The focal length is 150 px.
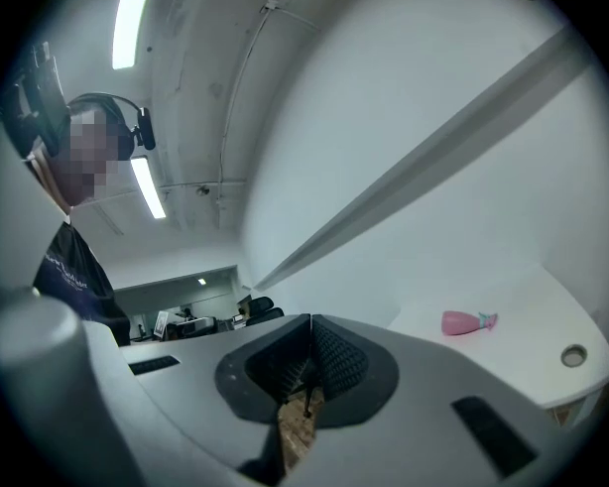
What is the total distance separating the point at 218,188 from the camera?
7.280 ft

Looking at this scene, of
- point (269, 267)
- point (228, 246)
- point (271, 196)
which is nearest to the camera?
point (271, 196)

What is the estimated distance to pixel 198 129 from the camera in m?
1.452

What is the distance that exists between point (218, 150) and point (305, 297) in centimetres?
245.6

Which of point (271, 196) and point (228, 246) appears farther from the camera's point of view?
point (228, 246)

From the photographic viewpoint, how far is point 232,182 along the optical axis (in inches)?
90.47

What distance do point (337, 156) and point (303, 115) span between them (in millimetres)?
592

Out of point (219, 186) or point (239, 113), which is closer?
point (239, 113)

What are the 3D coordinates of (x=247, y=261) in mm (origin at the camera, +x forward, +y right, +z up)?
(3156, -1256, -394)

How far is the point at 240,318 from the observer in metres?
4.272

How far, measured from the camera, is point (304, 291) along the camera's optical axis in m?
1.729

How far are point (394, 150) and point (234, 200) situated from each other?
2.902m

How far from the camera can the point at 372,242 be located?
92.2 centimetres

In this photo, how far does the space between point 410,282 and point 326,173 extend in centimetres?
85.7

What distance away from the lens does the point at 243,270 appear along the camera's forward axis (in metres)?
3.360

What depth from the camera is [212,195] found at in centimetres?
263.1

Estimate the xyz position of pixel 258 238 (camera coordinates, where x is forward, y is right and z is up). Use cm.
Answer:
(227.1, -72.1, 7.7)
